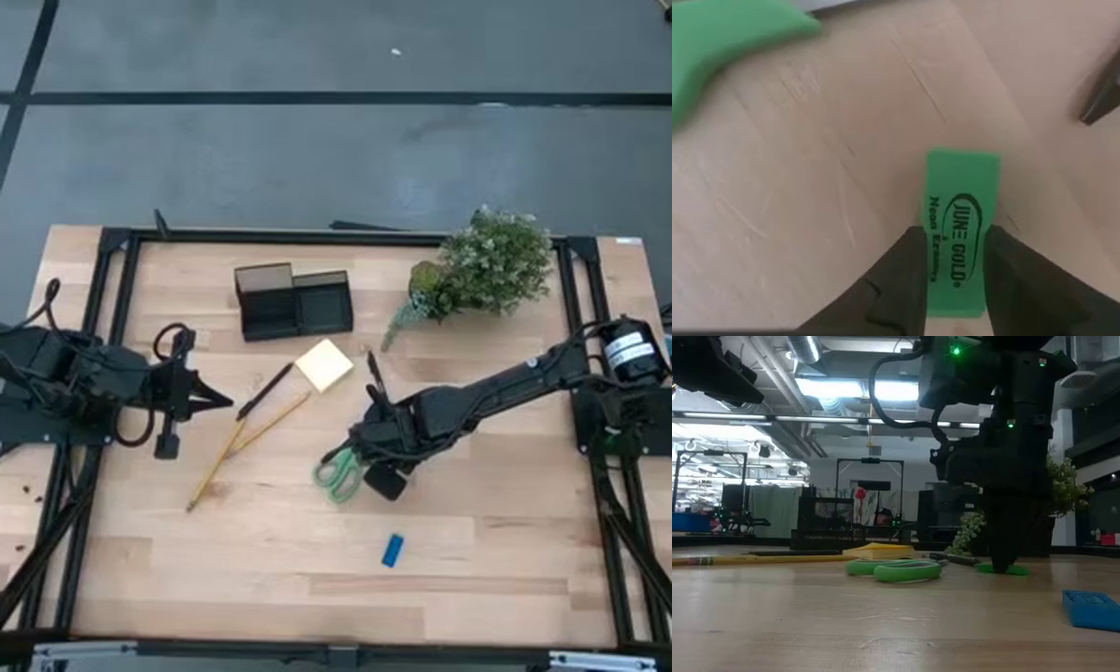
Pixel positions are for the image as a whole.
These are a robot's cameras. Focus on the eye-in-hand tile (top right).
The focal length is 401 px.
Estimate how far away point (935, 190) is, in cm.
10.2
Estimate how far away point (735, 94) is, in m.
0.102
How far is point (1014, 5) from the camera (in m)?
0.098
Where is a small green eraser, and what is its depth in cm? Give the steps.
Location: (960, 233)
Edges: (947, 317), (964, 152)
Apparent span = √((964 - 947)² + (317 - 152)²) = 166 px
Physical span ≈ 4.4 cm
Depth = focal length · physical span / apparent span = 401 · 4.4 / 166 = 10.6 cm
